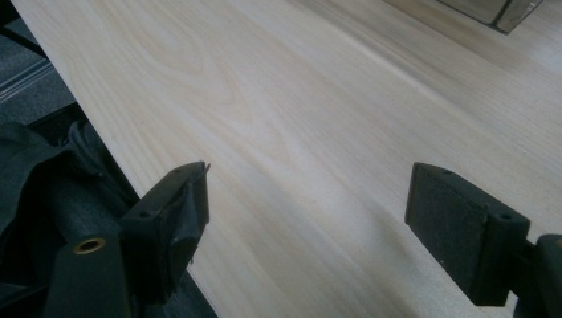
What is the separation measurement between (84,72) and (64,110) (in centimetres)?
29.2

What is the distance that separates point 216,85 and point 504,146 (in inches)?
5.56

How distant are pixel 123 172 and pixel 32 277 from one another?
13.0cm

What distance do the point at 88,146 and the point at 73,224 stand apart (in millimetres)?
75

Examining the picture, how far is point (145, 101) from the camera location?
0.515 feet

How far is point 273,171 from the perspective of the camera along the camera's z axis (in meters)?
0.13

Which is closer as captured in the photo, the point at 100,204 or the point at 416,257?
the point at 416,257

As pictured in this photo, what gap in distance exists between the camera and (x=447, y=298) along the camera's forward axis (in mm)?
104

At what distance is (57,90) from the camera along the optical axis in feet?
3.48

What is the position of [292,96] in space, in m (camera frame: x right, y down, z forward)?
(0.006, -0.032, 0.149)

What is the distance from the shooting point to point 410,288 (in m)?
0.11

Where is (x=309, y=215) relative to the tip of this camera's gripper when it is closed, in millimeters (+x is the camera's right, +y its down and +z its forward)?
(3, 17, 9)

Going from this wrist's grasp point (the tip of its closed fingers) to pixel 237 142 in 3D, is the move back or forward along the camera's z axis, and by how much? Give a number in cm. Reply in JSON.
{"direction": "forward", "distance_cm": 2.8}

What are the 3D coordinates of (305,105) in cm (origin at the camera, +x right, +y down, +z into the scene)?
(1.3, -2.7, 14.5)

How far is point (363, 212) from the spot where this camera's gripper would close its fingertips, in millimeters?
31

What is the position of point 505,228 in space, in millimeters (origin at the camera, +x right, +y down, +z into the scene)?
(49, 15, 62)

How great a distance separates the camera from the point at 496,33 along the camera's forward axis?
0.504 ft

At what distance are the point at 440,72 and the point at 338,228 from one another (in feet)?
0.32

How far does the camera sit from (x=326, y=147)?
13.4cm

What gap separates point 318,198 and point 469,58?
4.30 inches

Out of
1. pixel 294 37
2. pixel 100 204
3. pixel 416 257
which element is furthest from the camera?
pixel 100 204

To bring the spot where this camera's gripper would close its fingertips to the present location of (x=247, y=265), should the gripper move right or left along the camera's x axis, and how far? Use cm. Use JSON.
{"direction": "left", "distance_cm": 2.2}

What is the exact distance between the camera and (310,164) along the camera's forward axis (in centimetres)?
13.1

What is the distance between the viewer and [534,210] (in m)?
0.11

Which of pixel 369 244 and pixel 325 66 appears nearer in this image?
pixel 369 244

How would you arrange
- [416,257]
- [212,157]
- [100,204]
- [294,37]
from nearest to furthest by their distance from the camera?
[416,257]
[212,157]
[294,37]
[100,204]

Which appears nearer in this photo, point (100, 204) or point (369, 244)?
point (369, 244)
